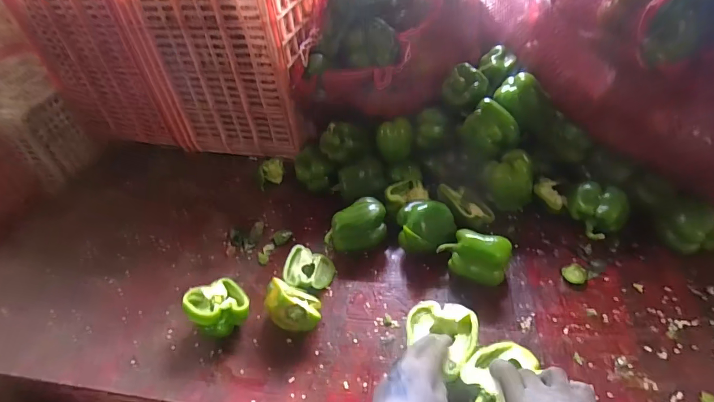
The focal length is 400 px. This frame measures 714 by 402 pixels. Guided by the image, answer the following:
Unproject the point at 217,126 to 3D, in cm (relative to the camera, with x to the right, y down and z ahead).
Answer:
(-30.4, -16.2, 87.7)

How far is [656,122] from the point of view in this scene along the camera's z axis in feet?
1.781

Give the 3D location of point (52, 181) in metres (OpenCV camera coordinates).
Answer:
(-0.829, -0.053, 1.095)

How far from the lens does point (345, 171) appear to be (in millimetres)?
724

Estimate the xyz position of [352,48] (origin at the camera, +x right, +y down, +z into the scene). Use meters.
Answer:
(-0.009, -0.276, 0.728)

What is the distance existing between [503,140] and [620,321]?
1.007ft

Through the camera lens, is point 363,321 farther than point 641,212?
No

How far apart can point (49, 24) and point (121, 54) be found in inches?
7.00

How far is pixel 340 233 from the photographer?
2.090ft

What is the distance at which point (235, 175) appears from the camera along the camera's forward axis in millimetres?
867

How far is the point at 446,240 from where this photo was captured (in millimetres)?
603

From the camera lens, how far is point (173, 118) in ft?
2.929

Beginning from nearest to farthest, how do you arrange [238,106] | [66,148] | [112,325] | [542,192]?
[112,325] → [542,192] → [238,106] → [66,148]

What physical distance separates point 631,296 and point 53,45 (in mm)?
1235

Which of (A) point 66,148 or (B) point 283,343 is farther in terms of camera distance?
(A) point 66,148

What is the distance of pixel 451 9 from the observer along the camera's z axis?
66.7 centimetres

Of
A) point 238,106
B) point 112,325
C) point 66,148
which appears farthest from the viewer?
point 66,148

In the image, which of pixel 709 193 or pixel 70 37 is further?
pixel 70 37

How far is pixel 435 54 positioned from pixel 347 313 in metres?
0.457

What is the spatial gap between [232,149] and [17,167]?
57.6 cm

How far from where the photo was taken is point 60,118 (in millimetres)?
1017

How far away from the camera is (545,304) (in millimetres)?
568

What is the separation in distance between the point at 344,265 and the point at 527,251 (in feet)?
0.954
